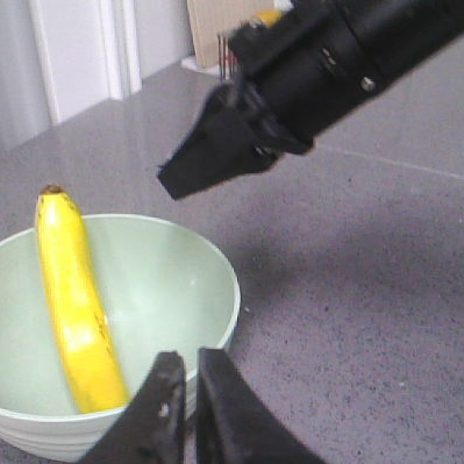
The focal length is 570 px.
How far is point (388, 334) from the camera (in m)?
0.46
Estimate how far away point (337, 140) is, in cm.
73.6
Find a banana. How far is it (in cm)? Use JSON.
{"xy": [75, 305], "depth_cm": 41.1}
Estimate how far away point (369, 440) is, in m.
0.39
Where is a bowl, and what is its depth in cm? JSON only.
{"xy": [168, 285], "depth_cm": 44.9}
